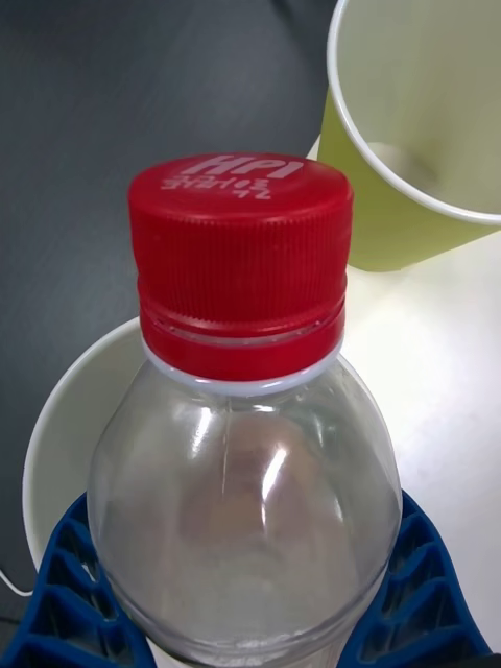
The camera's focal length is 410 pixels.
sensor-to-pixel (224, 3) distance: 121.2 centimeters
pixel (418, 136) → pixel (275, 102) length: 86.5 centimeters
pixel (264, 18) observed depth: 120.4 centimeters
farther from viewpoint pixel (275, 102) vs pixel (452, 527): Pixel (275, 102)
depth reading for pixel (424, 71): 35.8 centimeters
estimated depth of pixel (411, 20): 31.4 centimeters
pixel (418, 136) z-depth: 43.5 centimeters
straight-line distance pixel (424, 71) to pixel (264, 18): 110.9 centimeters
